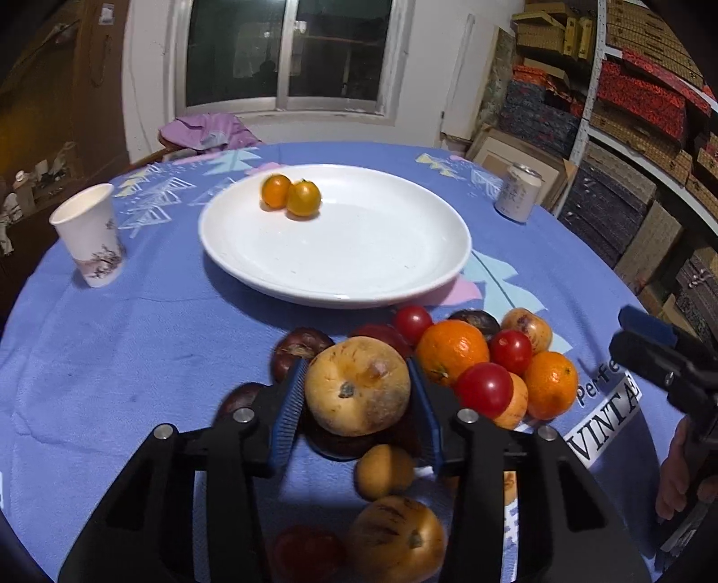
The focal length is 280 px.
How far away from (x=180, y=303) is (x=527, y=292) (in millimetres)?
325

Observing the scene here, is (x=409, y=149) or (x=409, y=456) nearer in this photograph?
(x=409, y=456)

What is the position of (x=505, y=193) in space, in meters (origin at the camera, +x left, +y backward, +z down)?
(-0.244, -0.375, -0.166)

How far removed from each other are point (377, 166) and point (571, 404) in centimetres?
46.7

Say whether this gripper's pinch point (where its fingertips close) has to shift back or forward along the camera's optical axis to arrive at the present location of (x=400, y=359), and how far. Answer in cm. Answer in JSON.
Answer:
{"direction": "back", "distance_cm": 2.2}

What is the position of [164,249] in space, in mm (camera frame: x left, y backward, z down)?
(195, -232, -47)

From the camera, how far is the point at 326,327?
0.191 meters

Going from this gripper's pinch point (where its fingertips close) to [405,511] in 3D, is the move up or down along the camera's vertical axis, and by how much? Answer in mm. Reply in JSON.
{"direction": "down", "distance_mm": 54}

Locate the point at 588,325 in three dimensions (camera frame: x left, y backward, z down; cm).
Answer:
(-25.8, -22.3, 3.3)

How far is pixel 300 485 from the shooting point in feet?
0.372

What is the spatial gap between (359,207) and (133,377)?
0.935ft

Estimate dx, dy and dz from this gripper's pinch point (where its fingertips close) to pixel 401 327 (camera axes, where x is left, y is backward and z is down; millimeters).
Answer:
(-30, -44, -14)

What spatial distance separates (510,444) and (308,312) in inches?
6.29

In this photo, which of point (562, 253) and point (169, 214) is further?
point (562, 253)

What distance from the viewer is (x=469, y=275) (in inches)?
10.11

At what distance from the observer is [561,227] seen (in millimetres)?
398

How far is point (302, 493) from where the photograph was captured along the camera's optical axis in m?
0.110

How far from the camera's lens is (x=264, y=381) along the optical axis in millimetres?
154

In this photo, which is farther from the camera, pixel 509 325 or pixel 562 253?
pixel 562 253

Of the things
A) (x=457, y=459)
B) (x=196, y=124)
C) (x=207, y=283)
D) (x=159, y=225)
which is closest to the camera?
(x=457, y=459)

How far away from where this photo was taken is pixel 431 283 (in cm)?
18.0

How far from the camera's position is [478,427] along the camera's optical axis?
0.225 ft

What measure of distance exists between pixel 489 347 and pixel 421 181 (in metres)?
0.367

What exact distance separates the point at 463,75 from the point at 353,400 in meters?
1.685

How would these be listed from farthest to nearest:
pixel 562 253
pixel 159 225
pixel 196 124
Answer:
pixel 196 124, pixel 562 253, pixel 159 225

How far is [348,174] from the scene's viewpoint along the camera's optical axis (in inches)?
13.32

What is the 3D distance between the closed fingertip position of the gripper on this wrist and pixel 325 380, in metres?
0.029
